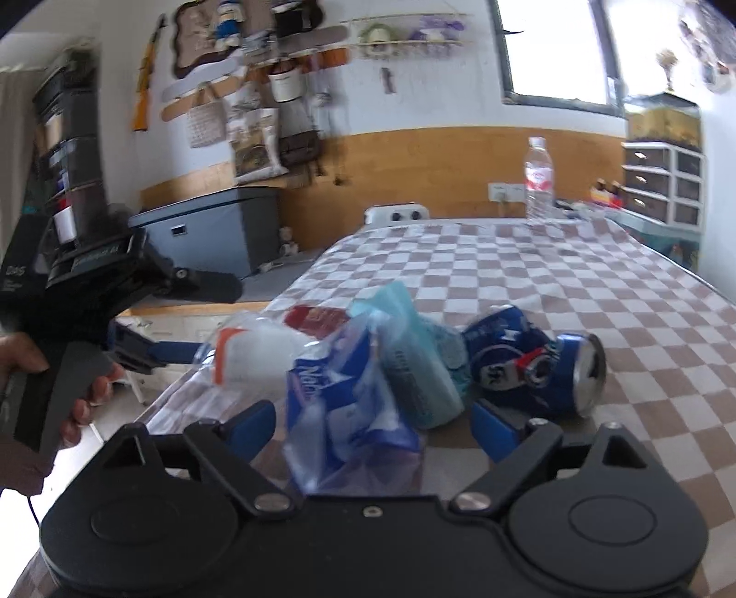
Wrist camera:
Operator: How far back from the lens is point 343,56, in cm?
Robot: ~123.9 centimeters
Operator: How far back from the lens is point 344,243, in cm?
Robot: ~70.7 centimeters
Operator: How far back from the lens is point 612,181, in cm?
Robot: ~125.1 centimeters
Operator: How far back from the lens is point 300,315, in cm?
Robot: ~33.0 centimeters
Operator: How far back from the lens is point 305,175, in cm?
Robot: ~149.9 centimeters
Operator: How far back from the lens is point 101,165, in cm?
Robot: ~136.0 centimeters
